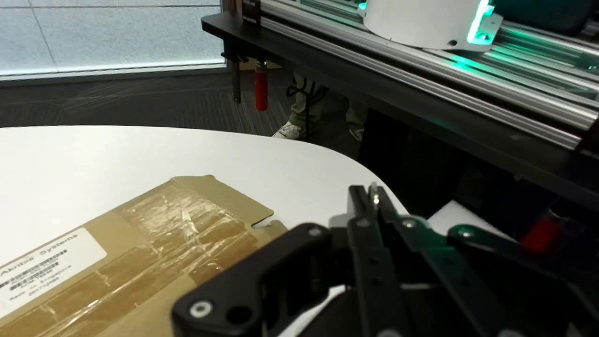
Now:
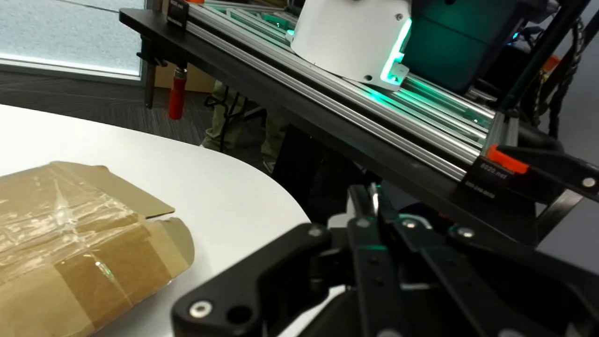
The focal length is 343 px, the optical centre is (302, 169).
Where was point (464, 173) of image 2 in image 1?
[578, 140]
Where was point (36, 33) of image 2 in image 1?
[137, 41]
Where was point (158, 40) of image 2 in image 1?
[237, 42]
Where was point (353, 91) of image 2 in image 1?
[436, 63]
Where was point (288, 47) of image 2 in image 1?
[361, 24]
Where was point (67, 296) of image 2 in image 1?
hidden
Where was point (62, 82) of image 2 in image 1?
[163, 80]
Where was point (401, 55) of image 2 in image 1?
[491, 8]
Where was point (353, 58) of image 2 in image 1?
[432, 26]
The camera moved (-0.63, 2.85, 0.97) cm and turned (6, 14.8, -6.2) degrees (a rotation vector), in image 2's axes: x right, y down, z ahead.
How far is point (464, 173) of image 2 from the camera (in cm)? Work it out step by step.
Match in image 1: (578, 140)
Lens distortion: small
With the camera's turn undone = (578, 140) rotated by (-6, -14.8, 6.2) degrees = (455, 199)
Shift in y = 199 - 173 = 26 px
Pixels from centre = 199 - 169 = 30 px
Depth = (focal length * move down - pixels from centre * move ahead) / shift = (343 * 2.85 - 30 * 0.97) / 26 = (977.55 - 29.1) / 26 = 948.45 / 26 = 36.5 cm
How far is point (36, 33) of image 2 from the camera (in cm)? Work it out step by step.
Match in image 1: (137, 41)
Lens distortion: small
With the camera's turn undone = (137, 41) rotated by (-6, -14.8, 6.2) degrees = (36, 38)
Shift in y = 38 - 33 = 5 px, too small to triangulate
Estimated depth: about 213.4 cm
